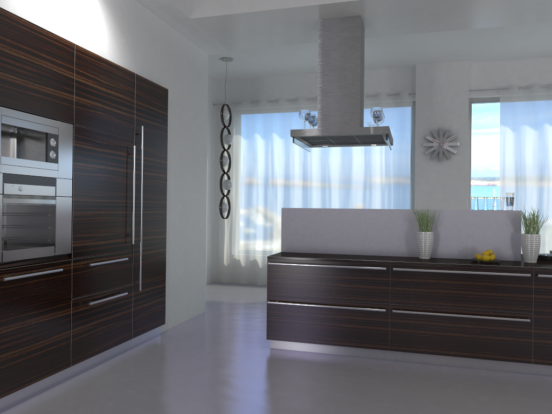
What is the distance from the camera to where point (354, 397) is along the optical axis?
328cm

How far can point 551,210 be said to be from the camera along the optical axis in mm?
6777

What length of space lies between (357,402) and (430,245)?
1.67 m

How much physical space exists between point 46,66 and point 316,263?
2614 millimetres

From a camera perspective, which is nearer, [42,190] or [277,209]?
[42,190]

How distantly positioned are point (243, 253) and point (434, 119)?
369 centimetres

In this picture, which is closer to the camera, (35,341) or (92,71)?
(35,341)

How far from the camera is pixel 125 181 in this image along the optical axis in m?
4.19

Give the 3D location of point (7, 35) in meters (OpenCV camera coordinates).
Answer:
(-1.66, -1.06, 2.96)

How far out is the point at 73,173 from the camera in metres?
3.55

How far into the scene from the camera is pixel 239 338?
187 inches

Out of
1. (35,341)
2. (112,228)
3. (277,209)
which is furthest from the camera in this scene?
(277,209)

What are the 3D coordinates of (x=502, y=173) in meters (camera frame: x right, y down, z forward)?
(3.30, -0.49, 6.98)

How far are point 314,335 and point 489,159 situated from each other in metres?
4.51

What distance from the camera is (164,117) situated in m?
4.82

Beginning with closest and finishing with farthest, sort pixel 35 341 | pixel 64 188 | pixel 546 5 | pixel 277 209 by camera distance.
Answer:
pixel 35 341 < pixel 64 188 < pixel 546 5 < pixel 277 209

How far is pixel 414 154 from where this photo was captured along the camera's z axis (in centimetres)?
748

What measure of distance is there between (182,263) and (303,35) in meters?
2.86

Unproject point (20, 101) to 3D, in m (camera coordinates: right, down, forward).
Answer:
(-1.64, -0.68, 3.06)

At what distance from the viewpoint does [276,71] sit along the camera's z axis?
769 centimetres

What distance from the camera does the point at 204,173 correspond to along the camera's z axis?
19.3ft

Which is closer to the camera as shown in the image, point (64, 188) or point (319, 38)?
point (64, 188)

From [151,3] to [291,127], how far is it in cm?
374
